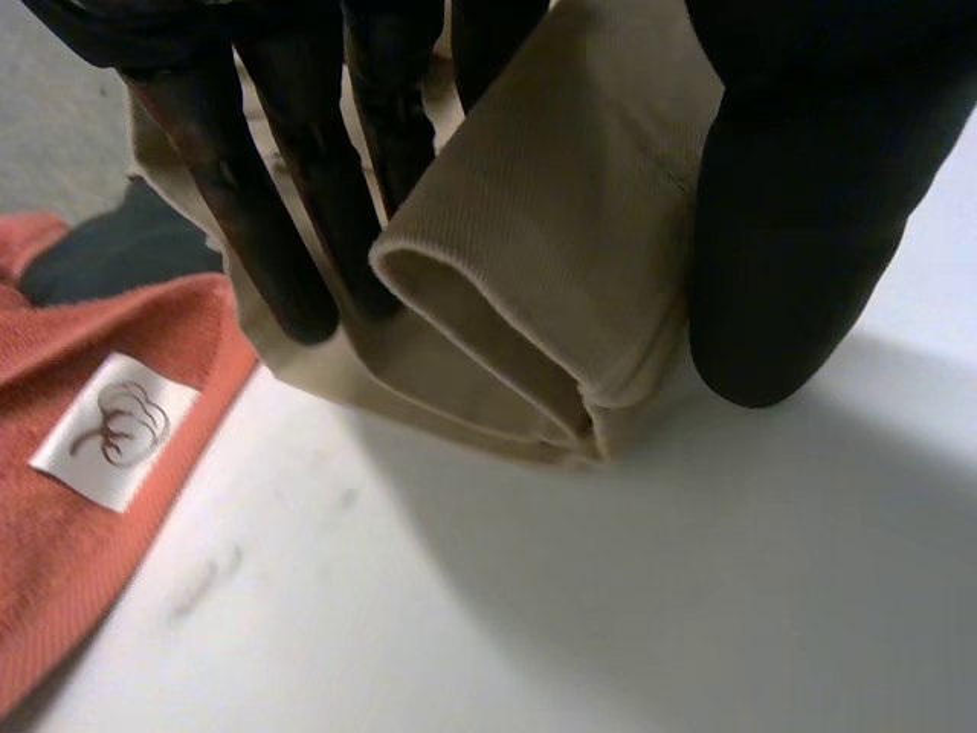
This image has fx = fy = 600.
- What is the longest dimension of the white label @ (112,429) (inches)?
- Probably 1.9in.
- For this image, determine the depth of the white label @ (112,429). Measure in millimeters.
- I'd estimate 199mm.
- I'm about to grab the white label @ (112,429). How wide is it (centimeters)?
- About 3.3cm.
